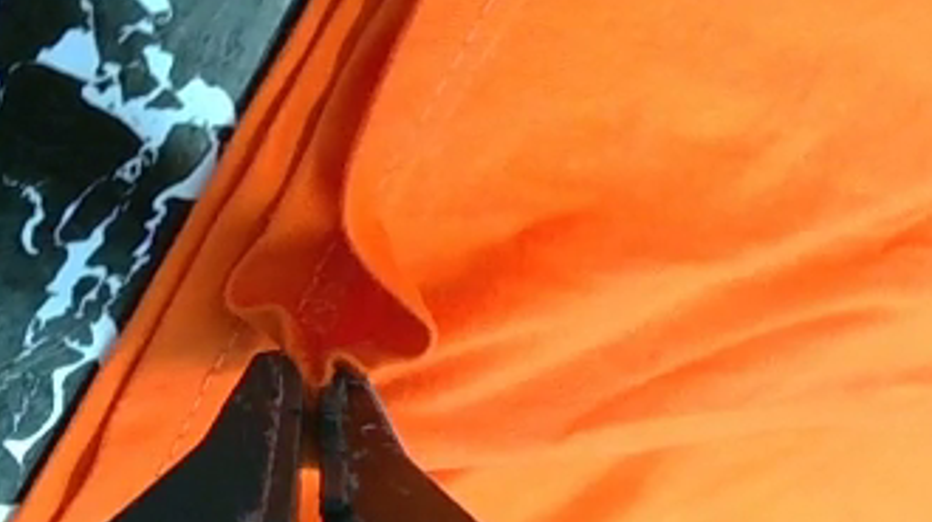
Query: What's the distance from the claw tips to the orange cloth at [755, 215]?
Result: 3.1 inches
